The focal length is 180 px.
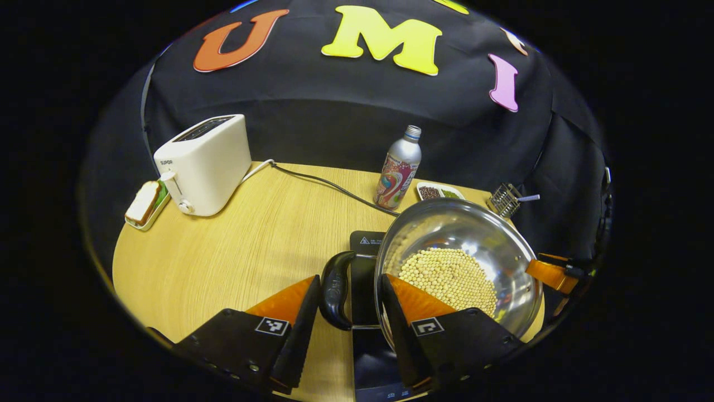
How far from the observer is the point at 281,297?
10.1 cm

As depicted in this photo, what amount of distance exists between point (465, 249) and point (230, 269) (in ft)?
1.159

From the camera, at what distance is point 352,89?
401 mm

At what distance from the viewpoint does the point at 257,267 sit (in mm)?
217

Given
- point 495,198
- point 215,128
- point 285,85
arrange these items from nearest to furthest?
point 215,128 → point 285,85 → point 495,198

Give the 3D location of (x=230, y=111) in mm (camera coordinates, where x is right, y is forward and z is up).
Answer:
(-379, 369, 316)

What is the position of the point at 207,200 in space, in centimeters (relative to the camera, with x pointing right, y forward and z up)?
(-26.2, 23.3, 0.7)

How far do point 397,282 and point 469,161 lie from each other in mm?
627

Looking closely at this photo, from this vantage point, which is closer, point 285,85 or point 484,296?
point 484,296

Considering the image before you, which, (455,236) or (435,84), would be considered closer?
(455,236)

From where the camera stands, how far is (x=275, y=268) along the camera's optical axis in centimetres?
22.4

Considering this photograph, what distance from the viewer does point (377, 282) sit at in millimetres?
124

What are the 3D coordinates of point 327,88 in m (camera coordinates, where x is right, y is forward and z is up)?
(-0.079, 0.391, 0.361)

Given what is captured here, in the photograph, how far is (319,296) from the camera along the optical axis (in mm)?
116

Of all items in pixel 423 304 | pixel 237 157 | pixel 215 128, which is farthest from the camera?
pixel 237 157

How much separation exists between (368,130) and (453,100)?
0.295 m

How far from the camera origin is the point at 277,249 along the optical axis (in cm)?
25.0

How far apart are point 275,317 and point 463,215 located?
25.1cm

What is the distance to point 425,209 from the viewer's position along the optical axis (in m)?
0.203

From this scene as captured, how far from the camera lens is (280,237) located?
0.882 ft

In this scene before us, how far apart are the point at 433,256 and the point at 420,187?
0.238 meters

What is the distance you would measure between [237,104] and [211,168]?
31.5cm

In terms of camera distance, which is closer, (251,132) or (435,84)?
(435,84)
